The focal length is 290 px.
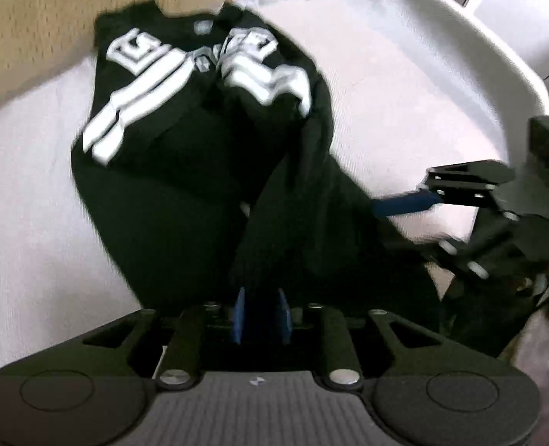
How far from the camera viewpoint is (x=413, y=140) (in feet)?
1.197

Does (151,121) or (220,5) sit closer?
(151,121)

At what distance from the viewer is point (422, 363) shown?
6.1 centimetres

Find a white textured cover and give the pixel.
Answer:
[25,212]

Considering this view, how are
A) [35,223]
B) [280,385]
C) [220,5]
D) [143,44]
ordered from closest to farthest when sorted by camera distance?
1. [280,385]
2. [35,223]
3. [143,44]
4. [220,5]

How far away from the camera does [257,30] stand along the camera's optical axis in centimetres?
32.9

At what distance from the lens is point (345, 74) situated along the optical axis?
390 millimetres

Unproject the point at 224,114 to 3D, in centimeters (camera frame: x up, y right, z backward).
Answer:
(11.1, -5.1, -27.9)

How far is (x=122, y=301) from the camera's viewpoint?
0.704 ft

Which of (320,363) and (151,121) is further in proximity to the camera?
(151,121)

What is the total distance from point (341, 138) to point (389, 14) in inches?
14.70

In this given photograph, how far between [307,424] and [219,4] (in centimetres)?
58.0

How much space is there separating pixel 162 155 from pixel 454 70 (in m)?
0.523

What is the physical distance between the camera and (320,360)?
70 mm

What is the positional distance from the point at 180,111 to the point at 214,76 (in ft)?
0.239

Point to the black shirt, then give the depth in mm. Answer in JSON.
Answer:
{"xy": [196, 150], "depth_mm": 265}

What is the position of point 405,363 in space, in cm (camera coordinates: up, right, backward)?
(-3.6, 3.4, -6.2)

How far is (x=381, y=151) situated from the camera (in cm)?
34.2

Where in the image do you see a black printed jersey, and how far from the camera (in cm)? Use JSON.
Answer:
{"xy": [196, 127], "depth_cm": 27.4}

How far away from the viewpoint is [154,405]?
0.048 metres
